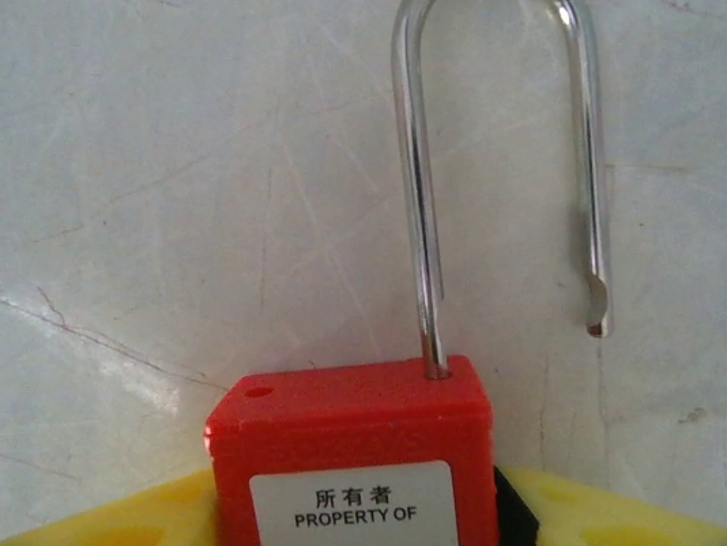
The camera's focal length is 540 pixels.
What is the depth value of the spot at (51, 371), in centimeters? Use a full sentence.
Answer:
From the viewpoint of this photo, the spot at (51, 371) is 9.2 centimeters away.
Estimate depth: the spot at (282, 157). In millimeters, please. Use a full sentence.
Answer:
The distance between the lens and the spot at (282, 157) is 84 millimeters.
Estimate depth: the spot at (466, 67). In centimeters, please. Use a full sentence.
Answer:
The camera sees the spot at (466, 67) at a depth of 8.0 centimeters.
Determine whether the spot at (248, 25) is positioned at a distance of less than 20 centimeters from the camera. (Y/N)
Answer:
Y
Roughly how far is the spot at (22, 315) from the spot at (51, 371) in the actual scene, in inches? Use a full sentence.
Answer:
Taking depth into account, the spot at (22, 315) and the spot at (51, 371) are 0.4 inches apart.
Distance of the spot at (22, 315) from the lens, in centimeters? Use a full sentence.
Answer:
The distance between the lens and the spot at (22, 315) is 9.0 centimeters.
